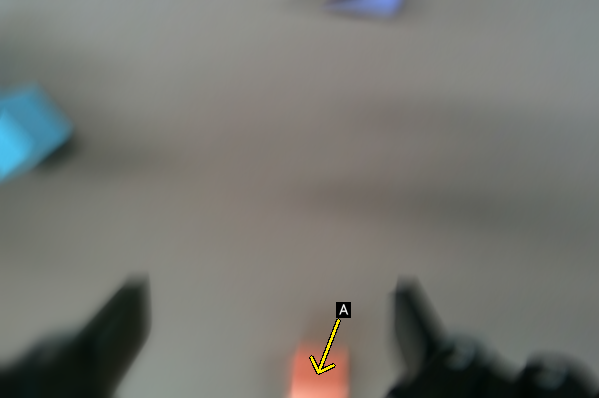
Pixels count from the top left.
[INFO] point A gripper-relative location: 1.3 in right, 9.3 in down and 10.9 in forward
